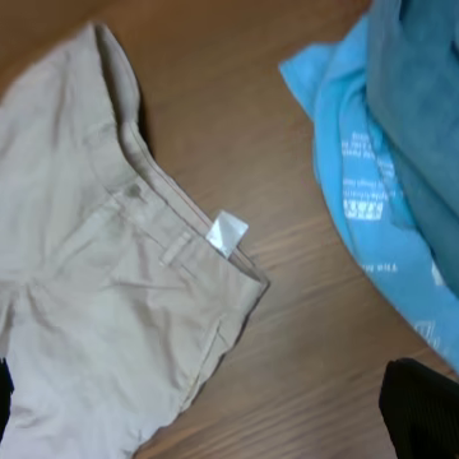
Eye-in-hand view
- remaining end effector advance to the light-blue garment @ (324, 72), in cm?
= 42.0
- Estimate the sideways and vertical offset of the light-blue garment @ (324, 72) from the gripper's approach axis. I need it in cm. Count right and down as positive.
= [14.1, -3.8]
